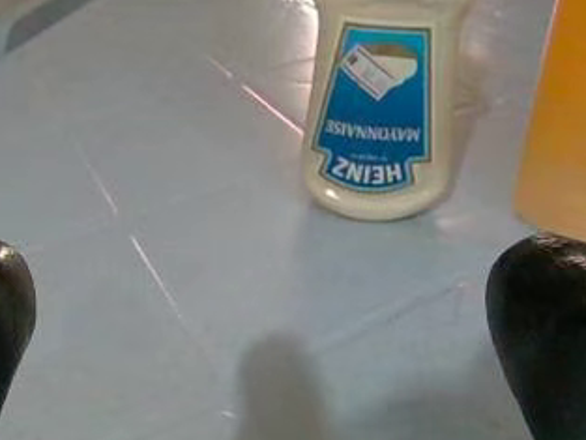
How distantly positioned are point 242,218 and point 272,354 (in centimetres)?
9.0

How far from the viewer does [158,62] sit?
0.499 meters

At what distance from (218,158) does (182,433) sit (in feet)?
0.597

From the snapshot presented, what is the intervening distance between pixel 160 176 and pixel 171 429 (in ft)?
0.537

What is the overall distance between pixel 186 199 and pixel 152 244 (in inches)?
1.51

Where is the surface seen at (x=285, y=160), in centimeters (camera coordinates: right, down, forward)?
(-0.4, -2.9, 37.7)

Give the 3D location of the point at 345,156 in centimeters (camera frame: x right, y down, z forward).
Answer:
(2.0, -2.5, 30.7)

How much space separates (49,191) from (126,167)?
4.1 cm

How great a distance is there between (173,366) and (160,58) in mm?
306

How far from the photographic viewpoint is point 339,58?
0.290 m

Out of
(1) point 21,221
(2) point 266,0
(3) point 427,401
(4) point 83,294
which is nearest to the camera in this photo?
(3) point 427,401

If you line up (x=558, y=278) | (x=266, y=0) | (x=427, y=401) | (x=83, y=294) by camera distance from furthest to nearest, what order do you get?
(x=266, y=0)
(x=83, y=294)
(x=427, y=401)
(x=558, y=278)

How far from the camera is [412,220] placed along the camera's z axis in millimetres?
331

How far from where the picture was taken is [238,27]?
1.861ft

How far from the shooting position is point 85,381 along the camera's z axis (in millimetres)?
240

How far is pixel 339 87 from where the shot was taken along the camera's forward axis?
0.294m

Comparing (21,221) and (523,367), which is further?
(21,221)

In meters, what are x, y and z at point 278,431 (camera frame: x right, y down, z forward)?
(-0.005, 0.063, 0.225)

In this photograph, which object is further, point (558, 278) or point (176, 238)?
point (176, 238)

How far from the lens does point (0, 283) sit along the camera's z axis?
0.088m

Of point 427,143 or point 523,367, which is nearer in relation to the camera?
point 523,367

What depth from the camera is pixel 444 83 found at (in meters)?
0.298

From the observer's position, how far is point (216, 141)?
1.299 ft
